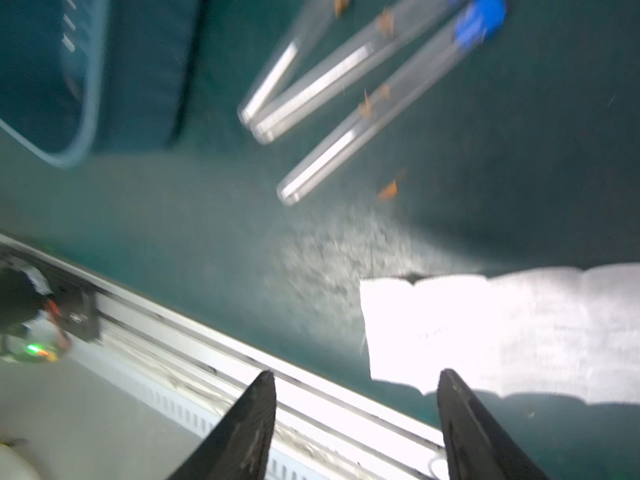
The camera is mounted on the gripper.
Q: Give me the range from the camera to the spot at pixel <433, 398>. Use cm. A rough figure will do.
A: I'd say 18 cm.
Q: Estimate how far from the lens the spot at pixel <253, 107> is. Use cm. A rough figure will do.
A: The depth is 20 cm.
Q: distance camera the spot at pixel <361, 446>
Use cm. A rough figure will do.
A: It's about 22 cm away.
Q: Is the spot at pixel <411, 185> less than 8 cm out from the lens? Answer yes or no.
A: no
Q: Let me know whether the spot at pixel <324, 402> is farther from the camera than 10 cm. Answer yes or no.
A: yes
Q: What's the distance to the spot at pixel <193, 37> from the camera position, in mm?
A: Roughly 204 mm from the viewpoint.
